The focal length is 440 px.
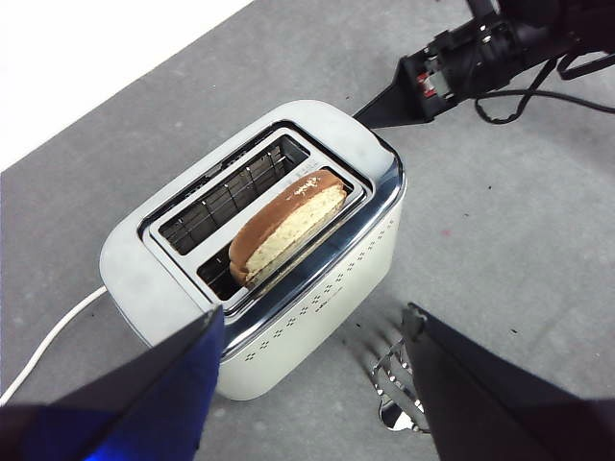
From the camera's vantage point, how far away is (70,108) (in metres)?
0.65

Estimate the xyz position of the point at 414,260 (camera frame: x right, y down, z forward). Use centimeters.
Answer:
(11.9, 3.6, 52.1)

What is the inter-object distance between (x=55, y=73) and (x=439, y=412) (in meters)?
0.68

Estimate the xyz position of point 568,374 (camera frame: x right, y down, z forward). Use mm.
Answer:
(258, 146, 447)

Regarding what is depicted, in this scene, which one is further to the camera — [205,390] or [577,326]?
[577,326]

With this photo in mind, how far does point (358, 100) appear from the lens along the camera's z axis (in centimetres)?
65.0

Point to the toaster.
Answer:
(301,292)

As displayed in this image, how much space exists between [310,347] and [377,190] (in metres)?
0.18

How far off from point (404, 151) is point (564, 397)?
0.55 metres

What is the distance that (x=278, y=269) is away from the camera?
32.7 cm

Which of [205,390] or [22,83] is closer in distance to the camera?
[205,390]

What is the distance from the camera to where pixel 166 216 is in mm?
362

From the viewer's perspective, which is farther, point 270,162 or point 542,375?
point 542,375

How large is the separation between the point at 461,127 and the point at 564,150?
0.441 ft

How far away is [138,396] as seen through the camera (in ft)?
0.26

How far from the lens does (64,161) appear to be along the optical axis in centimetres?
63.5

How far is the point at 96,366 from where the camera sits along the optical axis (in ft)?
1.61

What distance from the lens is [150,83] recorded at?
0.70 metres
